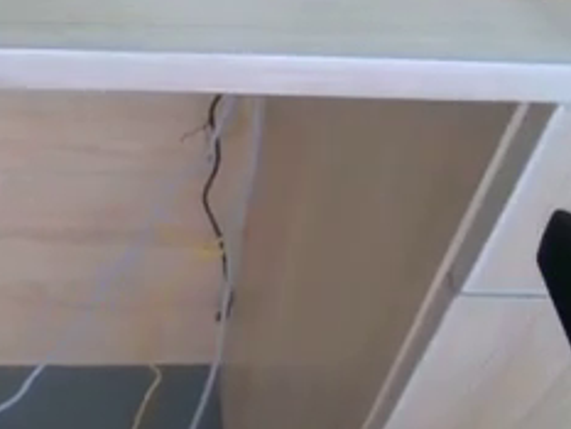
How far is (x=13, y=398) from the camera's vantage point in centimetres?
122.7

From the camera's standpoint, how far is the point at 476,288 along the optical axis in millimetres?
453

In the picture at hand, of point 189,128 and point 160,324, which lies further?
point 160,324

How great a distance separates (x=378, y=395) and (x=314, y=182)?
0.234 m

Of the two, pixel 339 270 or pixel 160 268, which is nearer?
pixel 339 270

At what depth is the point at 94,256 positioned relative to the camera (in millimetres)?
1104

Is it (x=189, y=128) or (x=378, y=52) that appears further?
(x=189, y=128)

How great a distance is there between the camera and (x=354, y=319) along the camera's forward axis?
0.615 metres

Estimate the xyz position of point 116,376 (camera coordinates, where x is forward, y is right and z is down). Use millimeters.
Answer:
(1275, -266, 257)

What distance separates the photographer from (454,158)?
46.1 centimetres

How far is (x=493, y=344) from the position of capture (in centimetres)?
49.5

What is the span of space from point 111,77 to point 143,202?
0.735 m

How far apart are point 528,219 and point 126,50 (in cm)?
21.7

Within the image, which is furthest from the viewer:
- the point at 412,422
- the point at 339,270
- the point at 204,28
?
the point at 339,270

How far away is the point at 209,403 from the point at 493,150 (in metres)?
0.931

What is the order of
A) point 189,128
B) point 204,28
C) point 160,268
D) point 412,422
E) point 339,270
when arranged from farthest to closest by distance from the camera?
point 160,268 > point 189,128 > point 339,270 > point 412,422 > point 204,28

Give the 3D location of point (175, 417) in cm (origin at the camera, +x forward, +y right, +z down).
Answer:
(124.2, -16.8, 31.4)

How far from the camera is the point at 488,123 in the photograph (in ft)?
1.387

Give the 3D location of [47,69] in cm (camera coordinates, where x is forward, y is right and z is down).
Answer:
(30.8, -8.9, -5.4)

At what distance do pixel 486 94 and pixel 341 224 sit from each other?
0.319 meters

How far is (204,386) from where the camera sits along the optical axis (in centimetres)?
128.3

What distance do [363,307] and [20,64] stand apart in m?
0.352

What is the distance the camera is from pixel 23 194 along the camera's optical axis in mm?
1008
